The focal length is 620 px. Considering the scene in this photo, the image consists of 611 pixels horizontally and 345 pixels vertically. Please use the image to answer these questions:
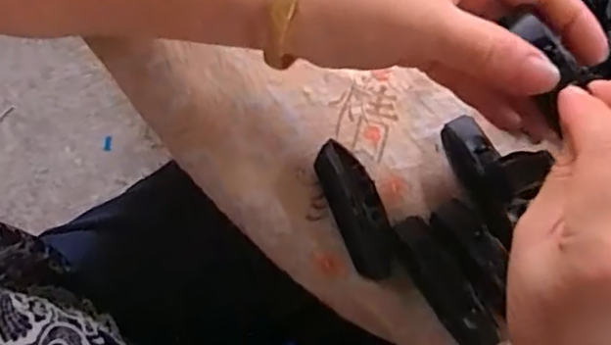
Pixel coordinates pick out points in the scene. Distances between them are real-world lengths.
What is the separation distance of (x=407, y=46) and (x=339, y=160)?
8.5 centimetres

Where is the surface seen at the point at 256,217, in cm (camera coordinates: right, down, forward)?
(-2.6, 2.3, 32.5)

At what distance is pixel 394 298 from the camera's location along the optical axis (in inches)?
12.28

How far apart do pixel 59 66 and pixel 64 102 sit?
2.85 inches

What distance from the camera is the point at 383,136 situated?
0.330 metres

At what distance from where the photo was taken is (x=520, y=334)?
23.4cm

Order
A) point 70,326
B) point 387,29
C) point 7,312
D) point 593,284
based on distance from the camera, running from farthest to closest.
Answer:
point 70,326 → point 7,312 → point 387,29 → point 593,284

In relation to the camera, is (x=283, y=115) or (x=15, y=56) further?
(x=15, y=56)

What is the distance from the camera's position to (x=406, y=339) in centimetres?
31.7

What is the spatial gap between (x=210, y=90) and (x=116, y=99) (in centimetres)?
84.7

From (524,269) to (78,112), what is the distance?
101.5cm

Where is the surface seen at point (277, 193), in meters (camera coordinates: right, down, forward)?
(-0.015, 0.011, 0.324)

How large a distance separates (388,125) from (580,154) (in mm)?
132

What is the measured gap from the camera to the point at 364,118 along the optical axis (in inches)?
13.06

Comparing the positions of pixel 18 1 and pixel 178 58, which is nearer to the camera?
pixel 18 1

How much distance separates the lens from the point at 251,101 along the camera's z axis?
0.332 meters

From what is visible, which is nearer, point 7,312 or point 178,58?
point 7,312

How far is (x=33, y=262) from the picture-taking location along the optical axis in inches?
13.89

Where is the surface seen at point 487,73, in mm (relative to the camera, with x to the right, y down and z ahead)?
(68, -37, 232)

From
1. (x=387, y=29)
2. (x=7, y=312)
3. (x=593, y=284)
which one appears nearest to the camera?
(x=593, y=284)

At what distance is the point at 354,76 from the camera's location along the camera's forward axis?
1.098 ft

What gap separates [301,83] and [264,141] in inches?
1.48

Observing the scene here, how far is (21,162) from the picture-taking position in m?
1.092
